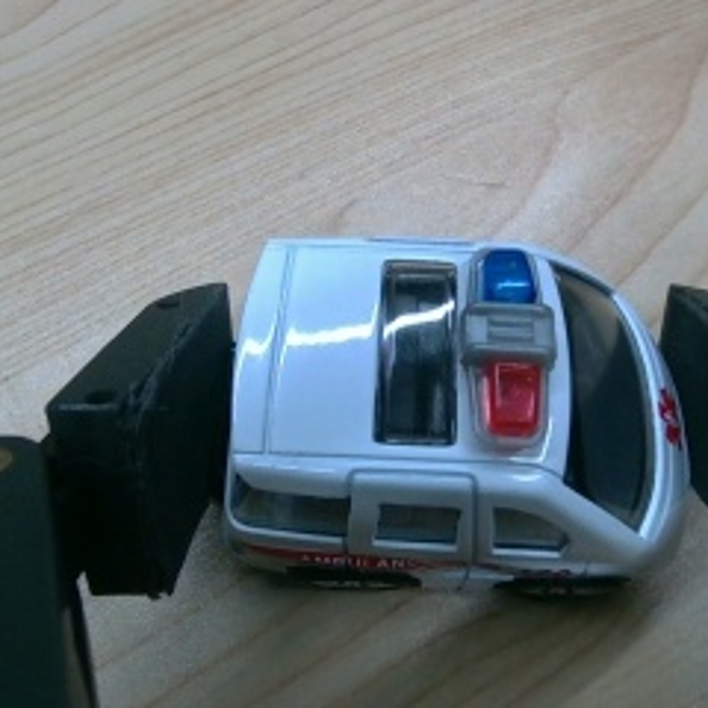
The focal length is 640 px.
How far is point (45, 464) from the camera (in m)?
0.066
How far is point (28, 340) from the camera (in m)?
0.110
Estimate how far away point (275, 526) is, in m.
0.079
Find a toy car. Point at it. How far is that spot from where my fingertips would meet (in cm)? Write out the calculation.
Where the fingertips would meet: pixel (436, 325), depth ~ 10.8 cm
Toy car: pixel (455, 435), depth ~ 7.8 cm
Forward = object depth - fingertip depth = 7.8 - 10.8 = -3.0 cm
Right of the fingertips ~ 0.1 cm
Down from the fingertips ~ 1.5 cm
Total distance = sqrt(forward**2 + right**2 + down**2) = sqrt((-3.0)**2 + 0.1**2 + 1.5**2) = 3.4 cm
